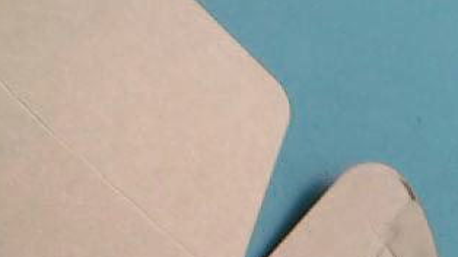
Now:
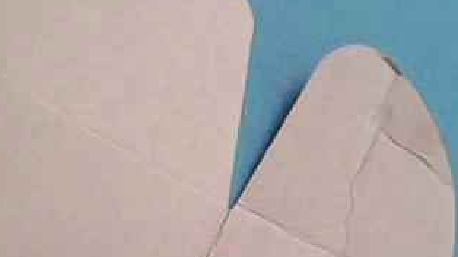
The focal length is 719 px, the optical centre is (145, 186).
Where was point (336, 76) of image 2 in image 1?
[354, 186]
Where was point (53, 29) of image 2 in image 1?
[104, 90]
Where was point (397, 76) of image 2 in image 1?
[410, 200]
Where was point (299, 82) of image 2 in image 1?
[320, 184]
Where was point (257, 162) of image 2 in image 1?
[268, 253]
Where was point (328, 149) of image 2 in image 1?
[335, 254]
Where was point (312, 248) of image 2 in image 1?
out of view
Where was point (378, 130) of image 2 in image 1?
[384, 246]
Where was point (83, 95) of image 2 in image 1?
[121, 159]
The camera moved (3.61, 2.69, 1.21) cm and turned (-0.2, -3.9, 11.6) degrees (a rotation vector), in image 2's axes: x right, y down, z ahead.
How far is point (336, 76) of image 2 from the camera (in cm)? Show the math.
Match in image 1: (354, 186)
Lens distortion: small
Corrected for the turn = (354, 186) rotated by (0.2, 3.9, -11.6) degrees = (403, 135)
Disparity in x = 403 − 336 = 67 px
Pixels from centre = 403 − 145 = 258 px
Depth = (focal length × move right − pixels from centre × move ahead) / disparity = (719 × 3.61 − 258 × 1.21) / 67 = (2595.59 − 312.18) / 67 = 2283.41 / 67 = 34.1 cm
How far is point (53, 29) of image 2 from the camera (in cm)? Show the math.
Match in image 1: (104, 90)
Lens distortion: small
Corrected for the turn = (104, 90) rotated by (0.2, 3.9, -11.6) degrees = (134, 93)
Disparity in x = 134 − 53 = 81 px
Pixels from centre = 134 − 145 = -11 px
Depth = (focal length × move right − pixels from centre × move ahead) / disparity = (719 × 3.61 − (-11) × 1.21) / 81 = (2595.59 − (-13.31)) / 81 = 2608.9 / 81 = 32.2 cm
